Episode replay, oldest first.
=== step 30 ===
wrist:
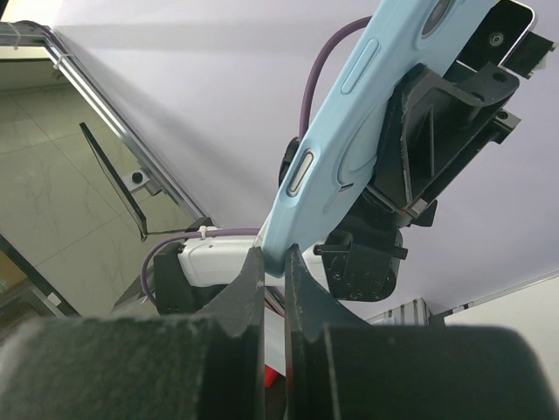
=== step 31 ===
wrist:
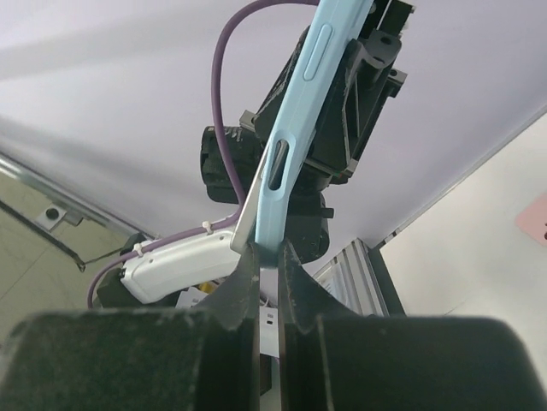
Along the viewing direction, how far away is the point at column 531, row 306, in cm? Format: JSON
{"estimate_cm": 39.9}
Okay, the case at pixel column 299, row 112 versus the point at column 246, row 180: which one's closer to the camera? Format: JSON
{"estimate": "case at pixel column 299, row 112"}
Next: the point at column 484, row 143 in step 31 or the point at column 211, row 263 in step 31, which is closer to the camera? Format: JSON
{"estimate": "point at column 211, row 263 in step 31"}
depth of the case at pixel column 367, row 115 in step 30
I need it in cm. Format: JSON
{"estimate_cm": 12.6}
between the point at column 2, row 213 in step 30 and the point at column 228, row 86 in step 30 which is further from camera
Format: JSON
{"estimate": "point at column 2, row 213 in step 30"}
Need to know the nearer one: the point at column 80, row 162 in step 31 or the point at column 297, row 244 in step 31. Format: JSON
{"estimate": "point at column 297, row 244 in step 31"}
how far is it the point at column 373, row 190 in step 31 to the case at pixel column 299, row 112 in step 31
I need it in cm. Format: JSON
{"estimate_cm": 62.5}
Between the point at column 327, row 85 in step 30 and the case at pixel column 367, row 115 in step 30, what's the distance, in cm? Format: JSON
{"estimate_cm": 48.4}
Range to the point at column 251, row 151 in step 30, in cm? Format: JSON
{"estimate_cm": 67.8}
